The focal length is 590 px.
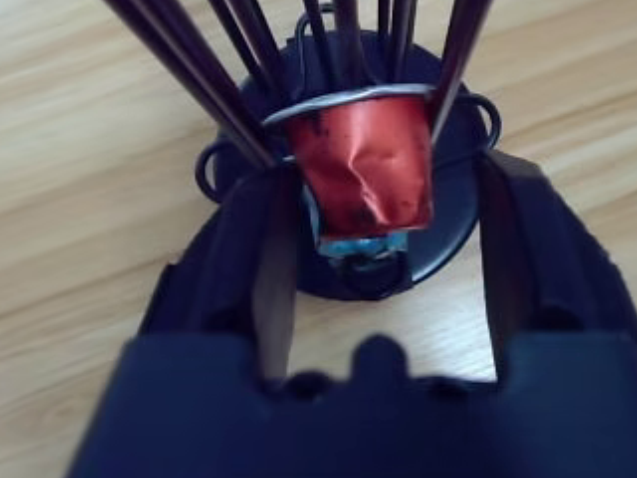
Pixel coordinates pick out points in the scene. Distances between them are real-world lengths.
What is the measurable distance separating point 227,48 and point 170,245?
86mm

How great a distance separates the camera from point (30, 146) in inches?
9.97

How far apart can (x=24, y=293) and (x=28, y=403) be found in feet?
0.137

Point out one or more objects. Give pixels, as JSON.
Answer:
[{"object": "red capsule", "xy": [367, 160]}]

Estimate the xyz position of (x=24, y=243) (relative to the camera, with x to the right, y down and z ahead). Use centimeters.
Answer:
(-11.6, 0.1, 24.9)

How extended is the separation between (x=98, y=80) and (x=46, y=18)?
0.121ft

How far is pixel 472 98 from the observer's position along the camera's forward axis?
0.724 feet

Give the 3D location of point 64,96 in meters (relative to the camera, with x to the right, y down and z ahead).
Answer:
(-0.105, -0.060, 0.254)

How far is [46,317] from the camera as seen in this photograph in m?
0.245

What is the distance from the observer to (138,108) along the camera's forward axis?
0.251m

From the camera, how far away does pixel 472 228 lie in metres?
0.227

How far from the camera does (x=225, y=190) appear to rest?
9.24 inches

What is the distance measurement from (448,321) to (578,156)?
0.282 ft

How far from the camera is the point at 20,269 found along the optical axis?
9.78 inches

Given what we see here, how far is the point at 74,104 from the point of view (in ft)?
0.832
